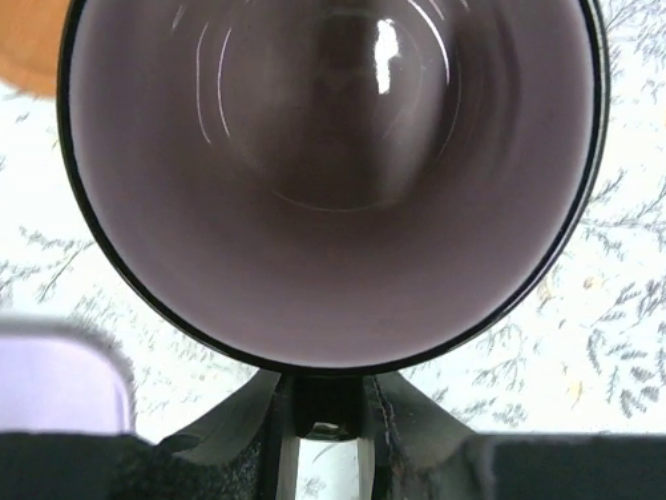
1. How far is point (8, 92) from me, looking through this camera? Tell me briefly.
Around 0.232 meters.
2. What is the direct line distance between point (664, 146) and point (282, 341)? Answer in a sentence.
The distance is about 0.273 meters.
3. Which is closer: point (664, 146), point (422, 261)? Answer in a sentence.
Point (422, 261) is closer.
4. Please tell me the depth of point (295, 27) as seen from the camera. Tell me briefly.
Approximately 0.152 meters.
5. Are the camera and point (382, 107) more than 0.1 meters apart? Reply YES or NO.
YES
6. how far is point (382, 107) from point (422, 261) in real life
Tell me briefly.
Roughly 0.062 meters in a straight line.
